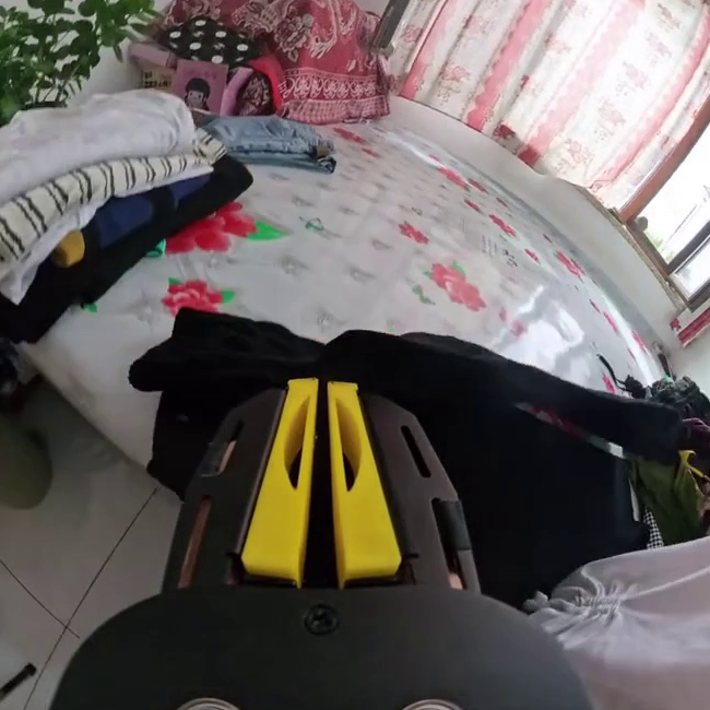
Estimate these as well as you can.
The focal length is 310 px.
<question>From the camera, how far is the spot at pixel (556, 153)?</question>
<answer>141 centimeters</answer>
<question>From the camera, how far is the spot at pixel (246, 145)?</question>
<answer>65 centimeters</answer>
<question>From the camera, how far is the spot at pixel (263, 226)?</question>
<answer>54 centimeters</answer>
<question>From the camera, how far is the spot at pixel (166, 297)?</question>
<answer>36 centimeters</answer>
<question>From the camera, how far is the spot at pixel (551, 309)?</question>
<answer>94 centimeters</answer>
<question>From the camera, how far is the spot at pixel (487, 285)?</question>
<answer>79 centimeters</answer>
